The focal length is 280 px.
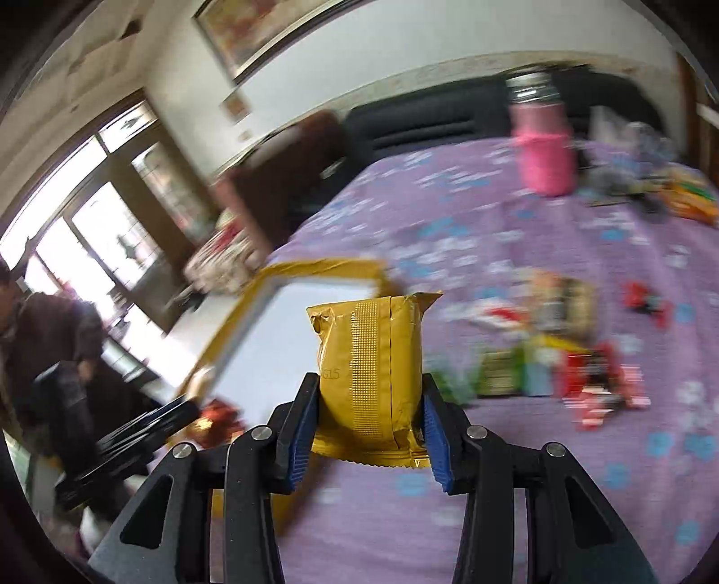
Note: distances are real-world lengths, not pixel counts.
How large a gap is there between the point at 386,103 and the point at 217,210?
2569 millimetres

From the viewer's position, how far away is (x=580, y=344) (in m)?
0.17

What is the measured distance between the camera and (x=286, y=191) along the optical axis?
4.540 ft

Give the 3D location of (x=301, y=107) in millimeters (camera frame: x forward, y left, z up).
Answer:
(1623, 485, 1499)

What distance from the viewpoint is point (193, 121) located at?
79.59 inches

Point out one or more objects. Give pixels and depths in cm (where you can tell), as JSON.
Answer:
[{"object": "person", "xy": [41, 323]}, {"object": "tray", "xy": [315, 269], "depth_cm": 37.3}, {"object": "gold foil snack bag", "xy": [371, 359], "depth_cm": 10.2}, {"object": "purple flowered tablecloth", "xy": [419, 524], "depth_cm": 15.5}]

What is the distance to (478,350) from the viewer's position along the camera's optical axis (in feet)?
0.77

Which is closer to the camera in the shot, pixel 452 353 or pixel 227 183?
pixel 452 353

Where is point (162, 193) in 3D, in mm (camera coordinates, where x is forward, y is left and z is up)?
(2302, 2320, 1309)

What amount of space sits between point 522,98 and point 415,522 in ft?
1.57

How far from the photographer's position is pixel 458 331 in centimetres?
25.4

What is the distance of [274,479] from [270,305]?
0.38 m

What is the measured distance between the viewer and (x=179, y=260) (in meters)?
2.61

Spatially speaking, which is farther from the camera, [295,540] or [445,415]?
[295,540]

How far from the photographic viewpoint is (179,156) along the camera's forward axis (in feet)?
7.64

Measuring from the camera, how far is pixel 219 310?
229.7cm

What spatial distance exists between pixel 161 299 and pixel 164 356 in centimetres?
68.3

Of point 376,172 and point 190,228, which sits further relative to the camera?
point 190,228
